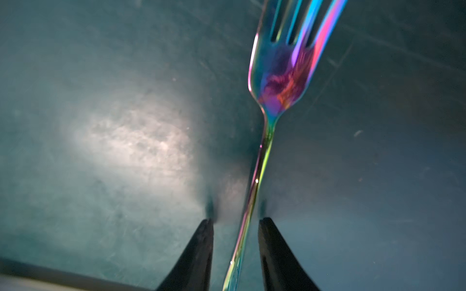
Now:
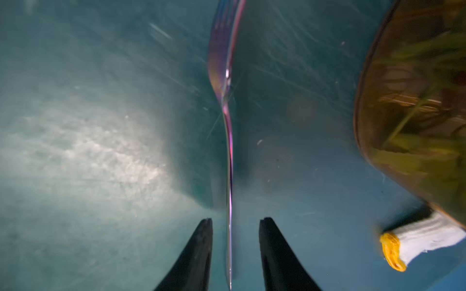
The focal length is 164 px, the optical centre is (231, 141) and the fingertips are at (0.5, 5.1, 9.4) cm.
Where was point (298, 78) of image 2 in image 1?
[426, 47]
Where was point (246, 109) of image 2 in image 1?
[348, 94]
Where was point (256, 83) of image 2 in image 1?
[366, 59]
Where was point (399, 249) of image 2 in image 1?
out of view
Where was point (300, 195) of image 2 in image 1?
[397, 198]
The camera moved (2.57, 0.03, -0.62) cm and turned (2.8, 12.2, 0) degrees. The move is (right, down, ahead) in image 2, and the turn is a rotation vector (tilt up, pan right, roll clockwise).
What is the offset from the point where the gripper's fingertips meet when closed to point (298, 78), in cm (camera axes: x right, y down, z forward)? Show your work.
In image 1: (426, 47)
Lens distortion: small
Without the rotation = (426, 47) rotated by (-2.8, -12.2, 0) degrees = (355, 73)
Parallax in x = 355 - 298 = 57 px
Pixels from centre = 355 - 231 = 124 px
Depth = (focal length * move right - pixels from centre * move ahead) / parallax = (164 * 2.57 - 124 * (-0.62)) / 57 = (421.48 - (-76.88)) / 57 = 498.36 / 57 = 8.7 cm
Right of the camera ~ 3.6 cm
Down from the camera ~ -3.1 cm
Offset = (right, down, depth) - fingertips = (3.6, -3.1, 8.7) - (0.5, 5.1, 9.4) = (3.1, -8.2, -0.7) cm
Between the fingers? no
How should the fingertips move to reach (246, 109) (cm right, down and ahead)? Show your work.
In image 1: (348, 94)
Lens distortion: small
Without the rotation = (348, 94) rotated by (-2.8, -12.2, 0) degrees = (301, 107)
Parallax in x = 301 - 246 = 55 px
Pixels from centre = 301 - 231 = 70 px
Depth = (focal length * move right - pixels from centre * move ahead) / parallax = (164 * 2.57 - 70 * (-0.62)) / 55 = (421.48 - (-43.4)) / 55 = 464.88 / 55 = 8.5 cm
Right of the camera ~ 0.8 cm
Down from the camera ~ -1.5 cm
Offset = (right, down, depth) - fingertips = (0.8, -1.5, 8.5) - (0.5, 5.1, 9.4) = (0.3, -6.6, -0.9) cm
Between the fingers? no
